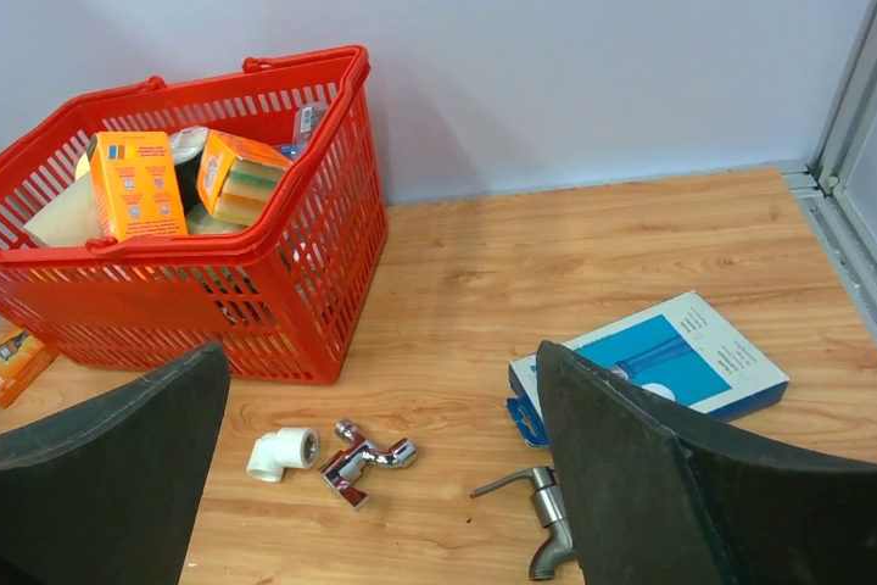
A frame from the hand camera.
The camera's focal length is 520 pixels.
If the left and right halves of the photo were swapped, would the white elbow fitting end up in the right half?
Yes.
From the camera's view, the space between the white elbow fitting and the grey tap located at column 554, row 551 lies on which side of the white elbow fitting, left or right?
Right.
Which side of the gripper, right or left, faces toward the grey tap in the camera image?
Right.
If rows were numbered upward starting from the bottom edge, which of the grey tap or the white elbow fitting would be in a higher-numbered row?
The white elbow fitting.
